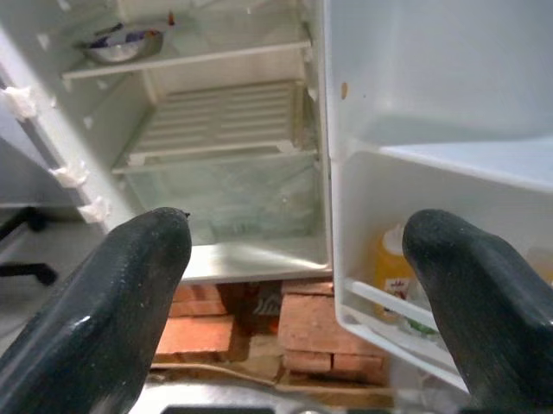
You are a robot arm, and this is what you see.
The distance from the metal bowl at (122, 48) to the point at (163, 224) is 513 millimeters.
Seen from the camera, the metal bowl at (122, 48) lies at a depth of 500 millimeters.
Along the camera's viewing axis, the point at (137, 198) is 688 millimeters out.
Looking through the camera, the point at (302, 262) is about 705 millimeters away.
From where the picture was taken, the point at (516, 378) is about 62 millimeters away.
